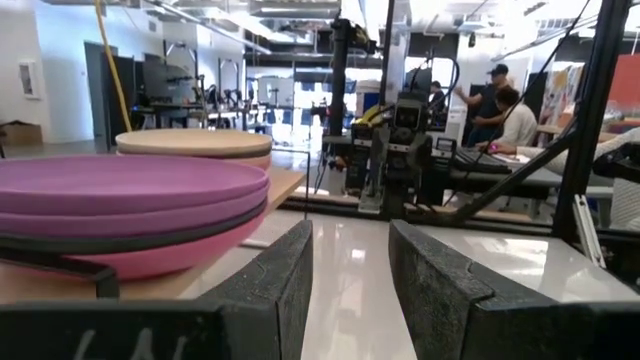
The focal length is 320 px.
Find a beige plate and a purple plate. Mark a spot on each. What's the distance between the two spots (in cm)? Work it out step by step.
Beige plate: pixel (218, 146), depth ≈ 36.9 cm
Purple plate: pixel (101, 184), depth ≈ 28.3 cm
Difference across the image ≈ 8.8 cm
Depth difference = 36.9 - 28.3 = 8.6 cm
Distance = √(difference across the image² + depth difference²) = √(8.8² + 8.6²) = 12.3 cm
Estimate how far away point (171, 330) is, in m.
0.034
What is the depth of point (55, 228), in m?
0.155
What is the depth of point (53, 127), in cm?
492.2
